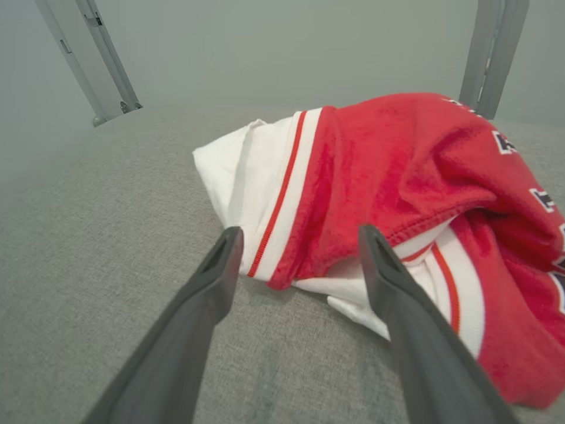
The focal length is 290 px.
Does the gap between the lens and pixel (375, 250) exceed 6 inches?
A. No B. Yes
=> A. No
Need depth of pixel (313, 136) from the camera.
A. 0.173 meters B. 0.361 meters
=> A. 0.173 meters
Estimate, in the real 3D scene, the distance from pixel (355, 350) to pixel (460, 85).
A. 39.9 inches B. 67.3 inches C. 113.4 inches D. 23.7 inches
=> D. 23.7 inches
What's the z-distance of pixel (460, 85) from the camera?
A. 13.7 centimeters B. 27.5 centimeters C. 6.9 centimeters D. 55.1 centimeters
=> D. 55.1 centimeters
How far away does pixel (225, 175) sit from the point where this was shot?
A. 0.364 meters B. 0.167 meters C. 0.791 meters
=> B. 0.167 meters
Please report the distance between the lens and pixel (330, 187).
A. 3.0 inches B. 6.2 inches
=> B. 6.2 inches
